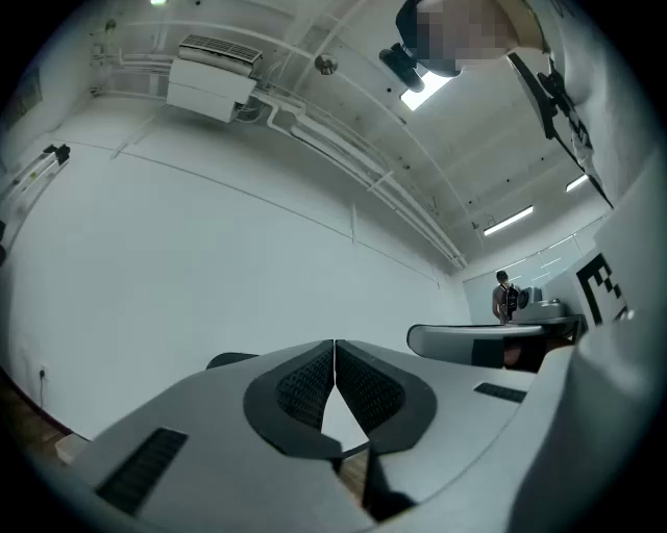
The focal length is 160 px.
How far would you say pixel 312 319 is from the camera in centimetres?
112.0

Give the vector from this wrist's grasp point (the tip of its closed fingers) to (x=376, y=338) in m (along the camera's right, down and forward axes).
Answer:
(0.421, 0.674, 1.312)

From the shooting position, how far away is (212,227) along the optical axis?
2.943ft

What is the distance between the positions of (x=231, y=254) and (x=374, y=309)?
4.445 feet

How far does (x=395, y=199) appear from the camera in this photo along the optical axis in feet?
6.095

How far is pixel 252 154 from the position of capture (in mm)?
1297

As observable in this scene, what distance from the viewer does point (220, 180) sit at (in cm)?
102.4

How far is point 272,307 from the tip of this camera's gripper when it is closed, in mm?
989

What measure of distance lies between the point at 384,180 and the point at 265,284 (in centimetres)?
177.4

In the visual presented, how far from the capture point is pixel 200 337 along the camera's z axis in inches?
26.29

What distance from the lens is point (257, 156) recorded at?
1324mm

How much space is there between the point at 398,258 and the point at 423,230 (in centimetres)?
75.7

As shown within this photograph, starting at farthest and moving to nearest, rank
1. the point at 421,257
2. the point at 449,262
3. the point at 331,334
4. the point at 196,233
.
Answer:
the point at 449,262, the point at 421,257, the point at 331,334, the point at 196,233

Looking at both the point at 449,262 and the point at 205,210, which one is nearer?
the point at 205,210

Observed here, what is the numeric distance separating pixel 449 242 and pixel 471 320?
2.421m

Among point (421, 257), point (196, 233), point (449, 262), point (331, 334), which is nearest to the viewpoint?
point (196, 233)

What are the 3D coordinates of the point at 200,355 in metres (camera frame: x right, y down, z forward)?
(-0.716, 0.495, 0.633)

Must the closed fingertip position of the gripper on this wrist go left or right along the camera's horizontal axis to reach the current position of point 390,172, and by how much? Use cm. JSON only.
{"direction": "right", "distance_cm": 63.9}

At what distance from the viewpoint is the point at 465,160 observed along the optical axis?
205.4 cm

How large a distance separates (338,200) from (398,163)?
5.408 feet

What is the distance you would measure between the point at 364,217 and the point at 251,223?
141.3 centimetres

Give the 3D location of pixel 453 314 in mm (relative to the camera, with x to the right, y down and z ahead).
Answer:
(2762, 1153, 2985)

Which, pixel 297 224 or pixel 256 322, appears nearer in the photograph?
pixel 256 322

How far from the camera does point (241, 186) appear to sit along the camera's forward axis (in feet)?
3.686

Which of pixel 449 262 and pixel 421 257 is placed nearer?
pixel 421 257

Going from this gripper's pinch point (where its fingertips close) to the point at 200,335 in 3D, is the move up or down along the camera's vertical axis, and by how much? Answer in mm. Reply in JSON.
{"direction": "down", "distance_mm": 340}

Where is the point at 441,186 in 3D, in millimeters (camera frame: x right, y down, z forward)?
(2236, -1605, 2673)
